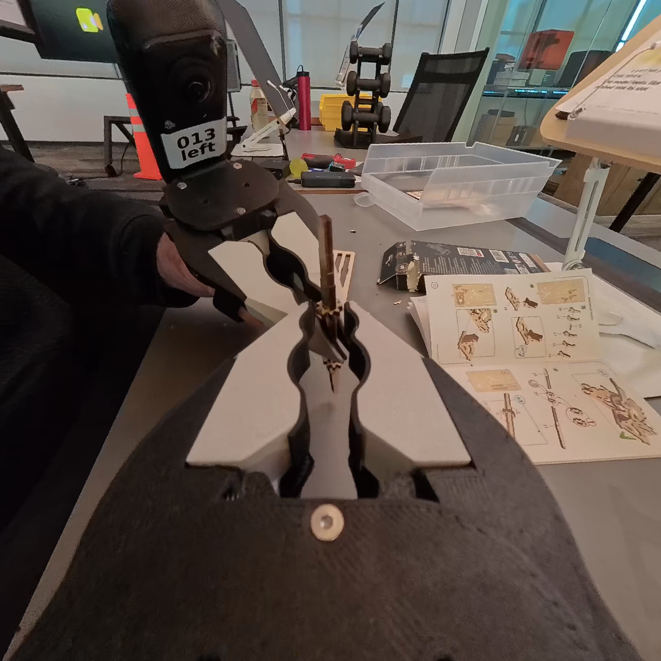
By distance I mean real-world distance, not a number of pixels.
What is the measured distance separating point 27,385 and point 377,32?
554.7 cm

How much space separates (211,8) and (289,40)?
5.25m

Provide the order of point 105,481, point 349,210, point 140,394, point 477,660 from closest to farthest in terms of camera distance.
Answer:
point 477,660 < point 105,481 < point 140,394 < point 349,210

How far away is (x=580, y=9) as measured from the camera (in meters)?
3.68

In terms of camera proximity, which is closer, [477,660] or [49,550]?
[477,660]

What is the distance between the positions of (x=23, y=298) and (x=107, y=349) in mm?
79

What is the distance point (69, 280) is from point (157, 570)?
0.31m

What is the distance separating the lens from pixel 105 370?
0.24 meters

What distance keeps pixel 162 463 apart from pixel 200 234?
0.478 ft

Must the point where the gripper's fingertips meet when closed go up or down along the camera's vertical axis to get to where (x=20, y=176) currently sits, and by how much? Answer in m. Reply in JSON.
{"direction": "up", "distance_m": 0.113}

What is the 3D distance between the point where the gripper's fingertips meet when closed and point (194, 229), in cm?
9.9

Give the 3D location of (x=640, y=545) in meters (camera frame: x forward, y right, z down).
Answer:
(0.160, 0.178, 0.124)

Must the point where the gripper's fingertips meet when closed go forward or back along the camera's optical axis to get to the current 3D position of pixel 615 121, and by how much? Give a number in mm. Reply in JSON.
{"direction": "forward", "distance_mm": 85}

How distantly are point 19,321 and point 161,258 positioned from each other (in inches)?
3.88

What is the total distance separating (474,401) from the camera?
0.257 feet

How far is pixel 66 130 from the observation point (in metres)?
3.72

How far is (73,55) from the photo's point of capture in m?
2.52

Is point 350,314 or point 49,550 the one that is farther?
point 49,550

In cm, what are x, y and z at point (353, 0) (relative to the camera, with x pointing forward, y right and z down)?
(359.6, 30.1, -428.4)

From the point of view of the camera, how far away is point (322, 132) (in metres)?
1.35

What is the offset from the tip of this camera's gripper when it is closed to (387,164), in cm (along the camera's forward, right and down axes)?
(44.0, 12.1, -34.0)

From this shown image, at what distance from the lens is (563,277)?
0.27 meters

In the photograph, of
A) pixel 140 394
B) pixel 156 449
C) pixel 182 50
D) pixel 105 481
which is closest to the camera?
pixel 156 449

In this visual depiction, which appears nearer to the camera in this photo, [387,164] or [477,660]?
[477,660]

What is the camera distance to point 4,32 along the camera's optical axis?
543 mm

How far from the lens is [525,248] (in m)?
0.46

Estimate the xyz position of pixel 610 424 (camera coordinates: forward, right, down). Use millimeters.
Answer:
(215, 217, 73)
